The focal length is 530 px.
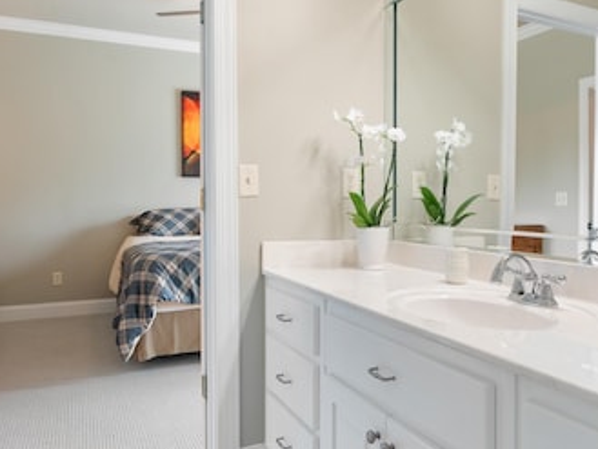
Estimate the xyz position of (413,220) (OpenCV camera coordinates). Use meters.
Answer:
(0.48, -0.02, 2.19)

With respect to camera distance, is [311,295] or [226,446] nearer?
[311,295]

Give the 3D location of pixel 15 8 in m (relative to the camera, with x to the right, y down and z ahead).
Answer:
(-2.22, -1.72, 4.43)

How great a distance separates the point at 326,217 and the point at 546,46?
1.03m

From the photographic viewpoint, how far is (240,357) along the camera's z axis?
2.06 metres

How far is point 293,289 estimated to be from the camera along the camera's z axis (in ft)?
5.91

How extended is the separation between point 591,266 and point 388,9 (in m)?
1.43

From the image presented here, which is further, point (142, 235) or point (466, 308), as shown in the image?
point (142, 235)

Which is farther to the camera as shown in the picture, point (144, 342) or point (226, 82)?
point (144, 342)

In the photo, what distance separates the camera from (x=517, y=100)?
5.58 ft

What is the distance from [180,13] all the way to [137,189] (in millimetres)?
1815

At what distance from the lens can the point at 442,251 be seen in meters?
1.97

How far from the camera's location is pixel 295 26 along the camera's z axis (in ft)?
6.92

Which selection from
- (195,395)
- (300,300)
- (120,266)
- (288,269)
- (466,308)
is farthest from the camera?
(120,266)

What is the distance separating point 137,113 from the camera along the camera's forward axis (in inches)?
202

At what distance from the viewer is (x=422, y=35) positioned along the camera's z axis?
6.89 ft

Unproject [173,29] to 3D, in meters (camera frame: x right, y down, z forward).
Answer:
(-1.11, -1.76, 4.91)

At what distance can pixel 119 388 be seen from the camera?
3192mm

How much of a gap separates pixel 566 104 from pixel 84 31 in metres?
4.52

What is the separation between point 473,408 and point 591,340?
27 centimetres

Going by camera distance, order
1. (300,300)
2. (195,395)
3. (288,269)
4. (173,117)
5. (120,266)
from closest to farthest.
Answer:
(300,300)
(288,269)
(195,395)
(120,266)
(173,117)

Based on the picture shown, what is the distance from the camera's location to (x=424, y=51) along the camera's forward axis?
2.10 metres

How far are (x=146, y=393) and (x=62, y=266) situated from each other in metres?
2.31
